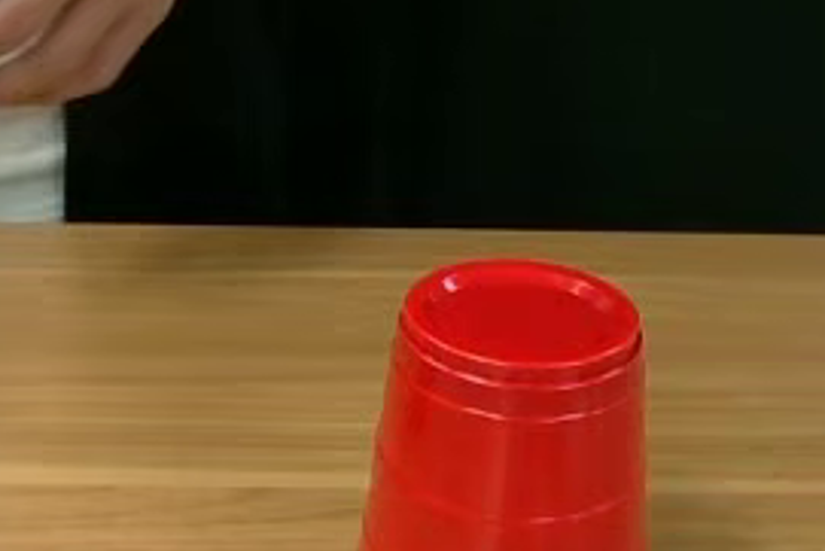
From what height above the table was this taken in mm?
255 mm
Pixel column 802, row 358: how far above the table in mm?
0 mm
